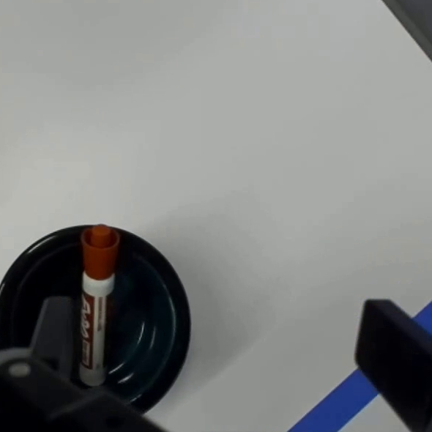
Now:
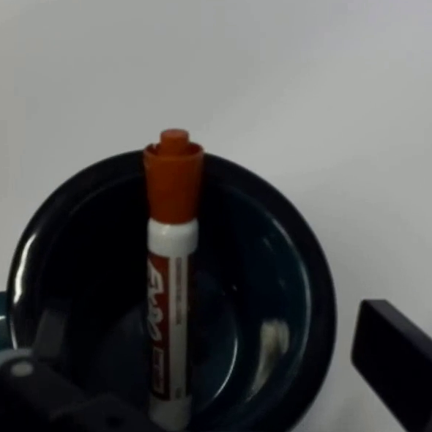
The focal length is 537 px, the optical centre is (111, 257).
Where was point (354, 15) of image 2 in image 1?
[265, 67]
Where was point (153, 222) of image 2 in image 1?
[86, 276]
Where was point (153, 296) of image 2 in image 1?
[84, 314]
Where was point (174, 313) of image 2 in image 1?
[97, 325]
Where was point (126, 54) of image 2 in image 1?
[83, 87]
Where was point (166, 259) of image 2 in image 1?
[93, 297]
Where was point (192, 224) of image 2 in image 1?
[110, 279]
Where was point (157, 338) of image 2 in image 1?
[86, 336]
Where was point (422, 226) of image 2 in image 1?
[283, 245]
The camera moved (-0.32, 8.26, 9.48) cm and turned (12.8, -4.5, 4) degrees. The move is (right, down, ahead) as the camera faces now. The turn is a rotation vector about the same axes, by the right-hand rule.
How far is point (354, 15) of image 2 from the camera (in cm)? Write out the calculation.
Match in image 1: (265, 67)
Lens distortion: small
With the camera's turn undone = (265, 67) rotated by (-12.8, 4.5, -4) degrees = (293, 180)
Shift in y = 180 - 15 = 165 px
Pixels from centre = 180 - 257 = -77 px
Depth = (focal length · move down - pixels from centre · move ahead) / shift = (537 · 8.26 - (-77) · 9.48) / 165 = (4435.62 - (-729.96)) / 165 = 5165.58 / 165 = 31.3 cm
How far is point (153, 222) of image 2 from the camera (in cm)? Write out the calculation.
Match in image 1: (86, 276)
Lens distortion: small
With the camera's turn undone = (86, 276) rotated by (-12.8, 4.5, -4) degrees = (134, 399)
Shift in y = 399 - 222 = 177 px
Pixels from centre = 399 - 257 = 142 px
Depth = (focal length · move down - pixels from centre · move ahead) / shift = (537 · 8.26 - 142 · 9.48) / 177 = (4435.62 - 1346.16) / 177 = 3089.46 / 177 = 17.5 cm
